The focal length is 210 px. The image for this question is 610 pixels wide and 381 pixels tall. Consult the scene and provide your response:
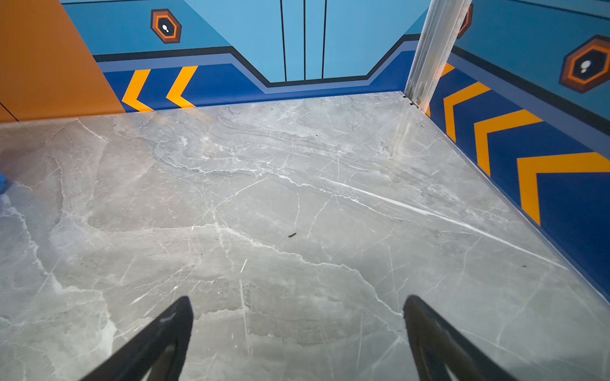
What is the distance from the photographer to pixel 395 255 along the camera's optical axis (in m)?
0.193

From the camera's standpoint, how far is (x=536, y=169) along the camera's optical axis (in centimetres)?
25.9

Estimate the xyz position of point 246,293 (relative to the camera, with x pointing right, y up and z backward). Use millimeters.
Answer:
(-44, -84, -176)

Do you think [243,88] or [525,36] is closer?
[525,36]

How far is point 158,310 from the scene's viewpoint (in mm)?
170

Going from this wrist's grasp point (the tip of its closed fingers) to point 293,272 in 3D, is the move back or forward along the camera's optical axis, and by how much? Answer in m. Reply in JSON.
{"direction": "forward", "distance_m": 0.092}

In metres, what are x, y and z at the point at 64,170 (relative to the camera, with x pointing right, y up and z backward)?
(-0.316, 0.018, -0.287)

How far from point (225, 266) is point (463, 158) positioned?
0.307m

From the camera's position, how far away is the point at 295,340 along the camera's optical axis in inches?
6.07

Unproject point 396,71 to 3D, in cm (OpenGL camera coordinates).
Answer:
(19.5, 21.3, -42.9)

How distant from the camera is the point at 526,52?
0.259 m

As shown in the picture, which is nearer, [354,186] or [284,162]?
[354,186]

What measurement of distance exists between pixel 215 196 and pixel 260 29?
283 mm

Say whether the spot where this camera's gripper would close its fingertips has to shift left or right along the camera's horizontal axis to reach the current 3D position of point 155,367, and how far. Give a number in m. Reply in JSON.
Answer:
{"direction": "left", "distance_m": 0.051}

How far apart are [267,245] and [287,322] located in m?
0.064

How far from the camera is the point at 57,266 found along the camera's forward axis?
19.7 centimetres

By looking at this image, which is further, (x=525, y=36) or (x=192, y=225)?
(x=525, y=36)

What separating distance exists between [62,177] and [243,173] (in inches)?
9.33

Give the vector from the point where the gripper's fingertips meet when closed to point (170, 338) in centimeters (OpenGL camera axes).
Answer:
(-4.7, -0.3, 1.5)

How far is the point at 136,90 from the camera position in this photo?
404mm

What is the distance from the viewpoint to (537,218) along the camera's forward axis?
26.2cm

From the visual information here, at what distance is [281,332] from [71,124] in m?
0.476

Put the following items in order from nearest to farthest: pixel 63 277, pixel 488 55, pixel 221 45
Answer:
pixel 63 277 < pixel 488 55 < pixel 221 45

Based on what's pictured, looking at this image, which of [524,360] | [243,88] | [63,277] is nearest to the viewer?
[524,360]

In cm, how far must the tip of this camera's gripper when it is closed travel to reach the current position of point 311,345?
8.1

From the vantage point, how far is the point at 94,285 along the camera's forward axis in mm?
185

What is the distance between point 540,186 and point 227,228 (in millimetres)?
367
